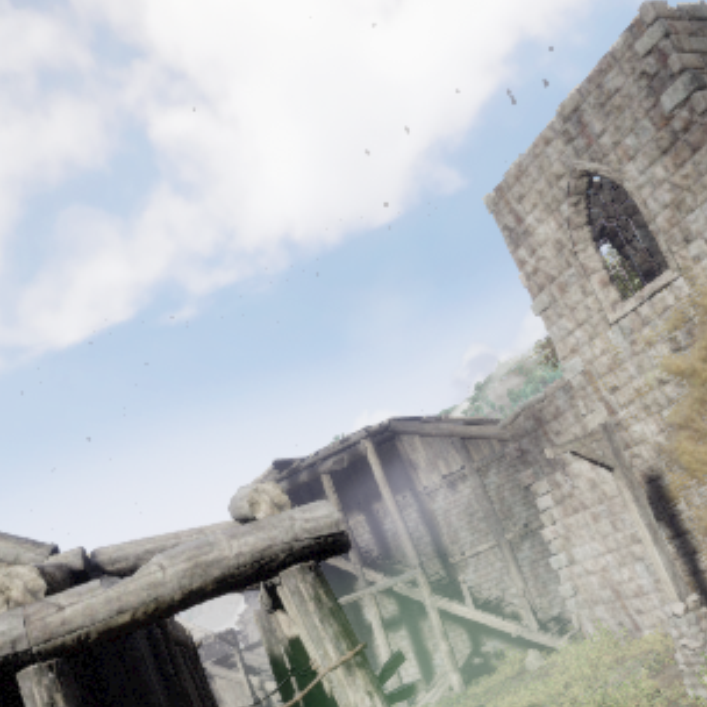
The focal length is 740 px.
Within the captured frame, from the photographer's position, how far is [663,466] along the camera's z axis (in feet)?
49.4

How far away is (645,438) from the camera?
50.4 feet

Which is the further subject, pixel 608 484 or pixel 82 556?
pixel 608 484

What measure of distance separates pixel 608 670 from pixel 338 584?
46.7ft

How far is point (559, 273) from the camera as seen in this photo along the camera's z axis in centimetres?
1678

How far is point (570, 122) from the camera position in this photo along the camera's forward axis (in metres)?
15.7

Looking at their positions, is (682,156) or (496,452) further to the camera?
(496,452)

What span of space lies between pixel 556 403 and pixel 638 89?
27.3 ft

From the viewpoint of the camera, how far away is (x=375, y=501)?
30004 mm

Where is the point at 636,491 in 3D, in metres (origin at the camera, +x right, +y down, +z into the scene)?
(5.45, 2.68, 13.80)

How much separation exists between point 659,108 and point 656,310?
378 centimetres

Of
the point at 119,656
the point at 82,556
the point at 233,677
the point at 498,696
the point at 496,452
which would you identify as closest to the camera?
the point at 119,656

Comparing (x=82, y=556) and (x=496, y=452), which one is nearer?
(x=82, y=556)

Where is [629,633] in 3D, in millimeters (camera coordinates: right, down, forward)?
(7252, 7366, 18607)

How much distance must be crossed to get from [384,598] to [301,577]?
23.7m

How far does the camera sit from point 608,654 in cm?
1825

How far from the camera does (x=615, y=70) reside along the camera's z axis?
1449 centimetres

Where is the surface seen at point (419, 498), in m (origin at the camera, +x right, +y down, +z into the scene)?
(2.70, 5.80, 28.85)

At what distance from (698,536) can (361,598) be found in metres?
15.5

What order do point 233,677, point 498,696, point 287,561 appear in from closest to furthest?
1. point 287,561
2. point 498,696
3. point 233,677

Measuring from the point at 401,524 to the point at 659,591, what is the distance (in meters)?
11.0

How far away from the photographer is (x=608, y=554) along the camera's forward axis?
61.7ft

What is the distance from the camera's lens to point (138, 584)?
22.1 ft
